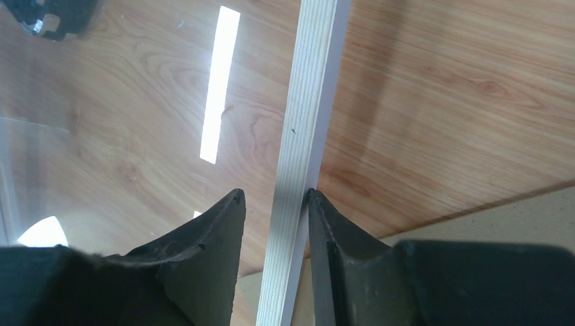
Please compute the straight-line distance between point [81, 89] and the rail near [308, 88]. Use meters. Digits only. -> 0.252
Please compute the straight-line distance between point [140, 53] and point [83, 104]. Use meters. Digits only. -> 0.091
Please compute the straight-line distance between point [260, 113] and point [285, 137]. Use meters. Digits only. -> 0.063
